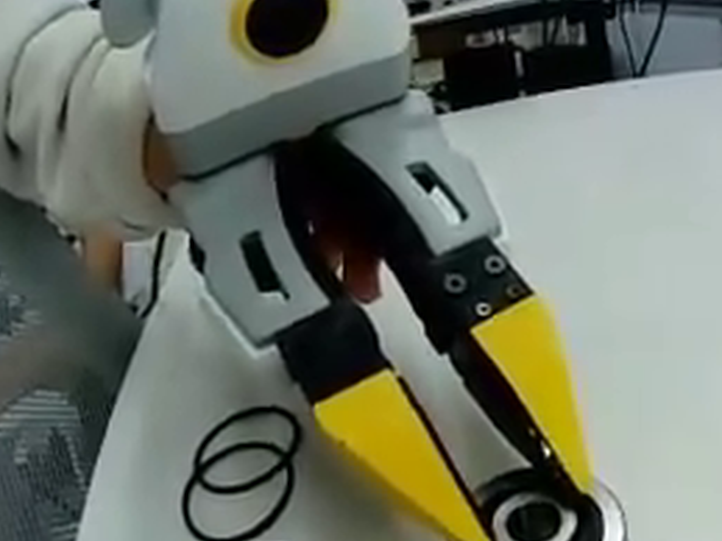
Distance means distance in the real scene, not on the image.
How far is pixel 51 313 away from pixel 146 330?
0.201 feet

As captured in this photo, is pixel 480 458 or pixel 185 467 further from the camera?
pixel 185 467

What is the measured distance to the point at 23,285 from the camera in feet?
0.93

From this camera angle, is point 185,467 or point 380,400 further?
point 185,467

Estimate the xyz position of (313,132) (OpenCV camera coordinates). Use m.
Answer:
(-0.015, -0.039, 0.167)

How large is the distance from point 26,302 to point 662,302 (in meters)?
0.31

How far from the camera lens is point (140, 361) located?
0.30m

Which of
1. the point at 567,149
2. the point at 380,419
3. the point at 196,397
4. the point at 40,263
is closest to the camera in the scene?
the point at 380,419

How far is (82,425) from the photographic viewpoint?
0.896 ft

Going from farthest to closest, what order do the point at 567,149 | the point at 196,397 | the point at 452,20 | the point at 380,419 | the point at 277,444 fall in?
the point at 452,20 → the point at 567,149 → the point at 196,397 → the point at 277,444 → the point at 380,419

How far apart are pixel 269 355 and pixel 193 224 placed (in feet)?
0.39

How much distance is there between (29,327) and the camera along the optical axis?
274 mm

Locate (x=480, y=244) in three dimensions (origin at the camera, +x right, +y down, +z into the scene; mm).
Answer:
(31, -7, 152)

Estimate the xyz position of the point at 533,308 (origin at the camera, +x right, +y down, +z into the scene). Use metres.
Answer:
(0.043, 0.009, 0.142)

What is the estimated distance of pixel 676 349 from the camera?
0.19 m

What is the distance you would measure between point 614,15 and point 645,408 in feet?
2.59

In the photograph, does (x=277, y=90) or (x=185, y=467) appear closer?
(x=277, y=90)

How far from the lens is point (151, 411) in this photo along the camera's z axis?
254mm

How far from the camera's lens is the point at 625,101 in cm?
51.5

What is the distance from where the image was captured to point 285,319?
0.475 ft

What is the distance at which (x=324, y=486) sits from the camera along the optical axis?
18.1 centimetres

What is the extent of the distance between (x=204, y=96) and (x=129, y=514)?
15.0 centimetres

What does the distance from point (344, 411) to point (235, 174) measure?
2.93 inches
